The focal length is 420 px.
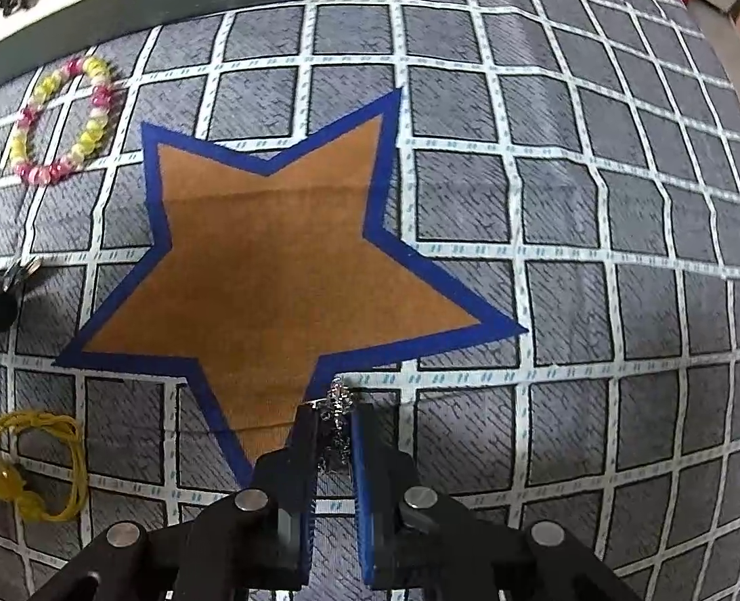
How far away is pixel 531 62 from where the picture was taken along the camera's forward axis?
0.157 m

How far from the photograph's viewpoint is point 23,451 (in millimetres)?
117

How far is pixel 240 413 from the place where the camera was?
12.6 centimetres

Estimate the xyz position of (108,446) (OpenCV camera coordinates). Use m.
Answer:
(-0.092, 0.052, 0.121)

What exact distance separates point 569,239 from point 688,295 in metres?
0.066

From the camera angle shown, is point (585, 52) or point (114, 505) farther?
point (585, 52)

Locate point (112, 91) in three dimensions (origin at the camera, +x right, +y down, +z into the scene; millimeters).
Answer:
(-116, -99, 148)

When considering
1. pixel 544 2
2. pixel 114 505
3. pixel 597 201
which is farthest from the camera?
pixel 544 2

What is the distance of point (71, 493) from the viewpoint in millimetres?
114

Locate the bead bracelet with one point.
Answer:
(68, 124)

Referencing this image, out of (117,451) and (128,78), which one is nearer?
(117,451)

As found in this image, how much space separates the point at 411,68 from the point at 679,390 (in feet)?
0.560

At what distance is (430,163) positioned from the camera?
14.4cm

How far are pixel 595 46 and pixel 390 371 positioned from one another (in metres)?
0.196

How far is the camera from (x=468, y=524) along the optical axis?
66 mm

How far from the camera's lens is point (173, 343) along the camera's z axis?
0.423 feet

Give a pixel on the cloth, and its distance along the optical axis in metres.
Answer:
[613, 190], 0.146 metres

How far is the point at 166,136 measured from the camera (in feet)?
0.470

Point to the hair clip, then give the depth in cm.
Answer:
[19, 272], 13.0 cm

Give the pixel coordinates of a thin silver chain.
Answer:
(339, 400)

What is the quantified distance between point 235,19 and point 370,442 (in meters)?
0.189

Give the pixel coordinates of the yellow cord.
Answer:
(35, 472)
